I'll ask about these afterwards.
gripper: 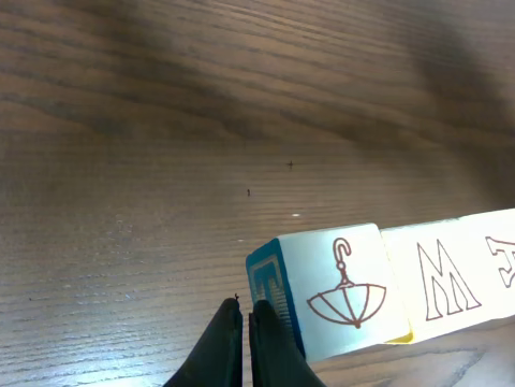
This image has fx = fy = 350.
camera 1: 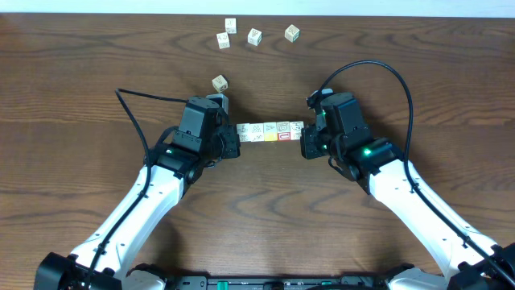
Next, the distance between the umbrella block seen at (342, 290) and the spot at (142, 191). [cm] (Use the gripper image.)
14.6 centimetres.
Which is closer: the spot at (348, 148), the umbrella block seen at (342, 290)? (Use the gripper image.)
The umbrella block seen at (342, 290).
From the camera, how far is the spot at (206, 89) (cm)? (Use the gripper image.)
22.7 centimetres.
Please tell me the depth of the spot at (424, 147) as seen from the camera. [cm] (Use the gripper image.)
30.7 centimetres.
